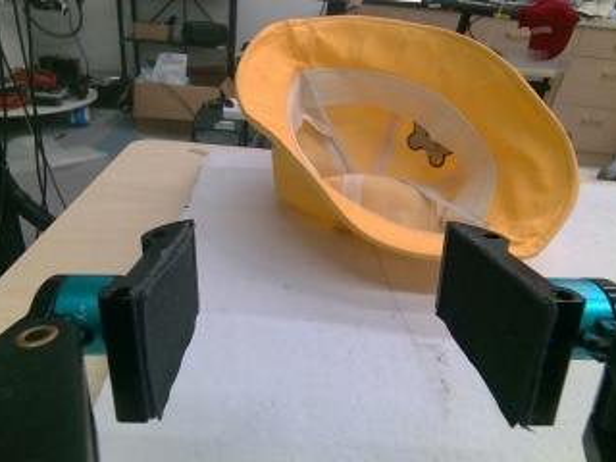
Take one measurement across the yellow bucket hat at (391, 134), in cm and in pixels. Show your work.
Actual size ≈ 20.9 cm
Edge pixels: (242, 105), (576, 172)
Size in the image = √((576 - 242)² + (172 - 105)²) = 341 px
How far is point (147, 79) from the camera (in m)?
2.34
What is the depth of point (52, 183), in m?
1.75
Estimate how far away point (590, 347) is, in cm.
7.3
